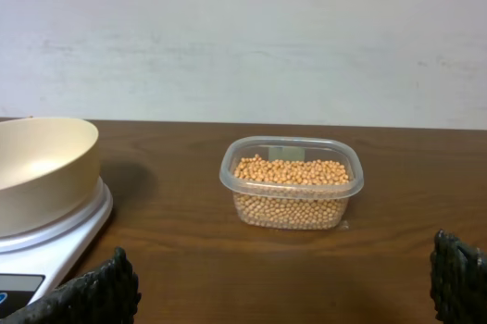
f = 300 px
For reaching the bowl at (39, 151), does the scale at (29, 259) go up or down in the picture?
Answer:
up
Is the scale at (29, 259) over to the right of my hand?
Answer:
No
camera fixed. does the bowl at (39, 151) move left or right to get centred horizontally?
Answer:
right
